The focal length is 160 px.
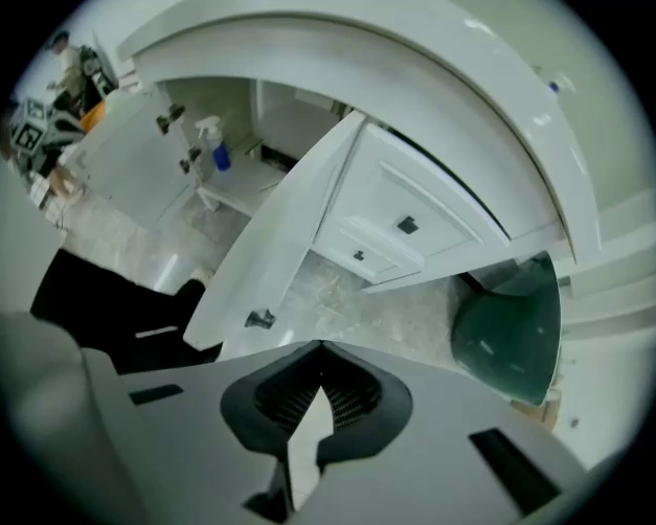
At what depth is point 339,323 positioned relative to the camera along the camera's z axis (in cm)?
73.0

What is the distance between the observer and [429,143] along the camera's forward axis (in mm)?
140

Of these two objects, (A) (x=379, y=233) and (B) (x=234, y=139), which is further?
(B) (x=234, y=139)

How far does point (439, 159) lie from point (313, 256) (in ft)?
2.23

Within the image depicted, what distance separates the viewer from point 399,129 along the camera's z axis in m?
0.14

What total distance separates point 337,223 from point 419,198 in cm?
20.2

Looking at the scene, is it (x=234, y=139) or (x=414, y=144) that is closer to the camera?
(x=414, y=144)

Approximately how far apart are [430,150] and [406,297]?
2.730 feet

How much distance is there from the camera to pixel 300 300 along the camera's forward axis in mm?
723

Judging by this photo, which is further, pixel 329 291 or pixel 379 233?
pixel 329 291

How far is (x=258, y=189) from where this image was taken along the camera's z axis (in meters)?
0.58

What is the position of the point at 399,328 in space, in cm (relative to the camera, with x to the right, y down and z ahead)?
(38.7, 36.1, 78.1)

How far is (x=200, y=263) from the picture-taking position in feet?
2.15

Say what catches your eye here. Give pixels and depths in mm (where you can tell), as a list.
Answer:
- dark green bin [505, 329]
- spray bottle [215, 141]: 404 mm

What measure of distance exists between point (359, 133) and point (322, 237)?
33.3cm

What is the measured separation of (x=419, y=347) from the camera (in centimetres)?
77.3

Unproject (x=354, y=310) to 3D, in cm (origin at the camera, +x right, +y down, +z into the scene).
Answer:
(13.0, 23.7, 76.1)

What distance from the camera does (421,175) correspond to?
170 millimetres
